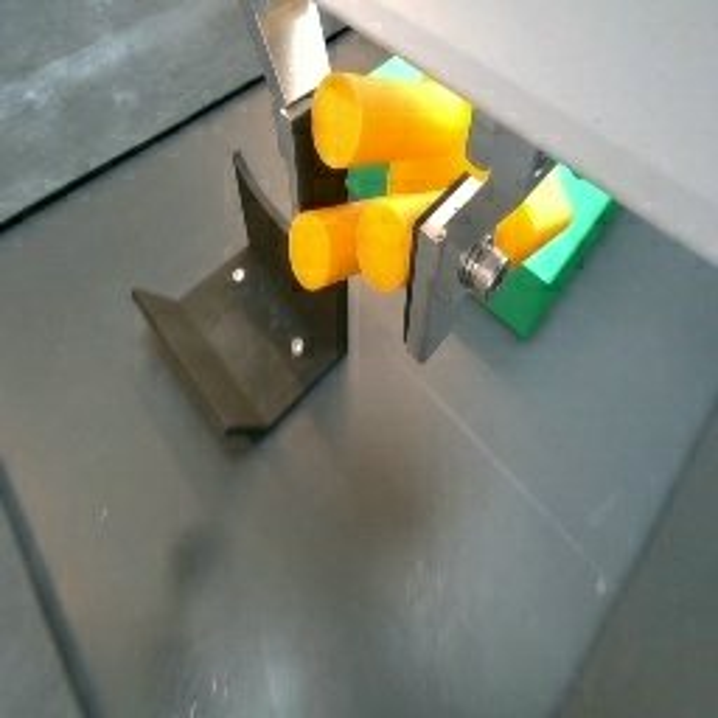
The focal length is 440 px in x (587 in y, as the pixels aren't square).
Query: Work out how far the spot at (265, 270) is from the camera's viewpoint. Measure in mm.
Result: 363
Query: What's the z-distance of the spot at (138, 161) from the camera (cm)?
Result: 44.2
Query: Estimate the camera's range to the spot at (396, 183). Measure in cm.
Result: 14.9
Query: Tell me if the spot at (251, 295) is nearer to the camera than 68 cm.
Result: Yep.
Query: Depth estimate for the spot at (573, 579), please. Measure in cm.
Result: 26.0
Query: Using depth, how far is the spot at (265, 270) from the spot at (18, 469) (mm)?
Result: 202
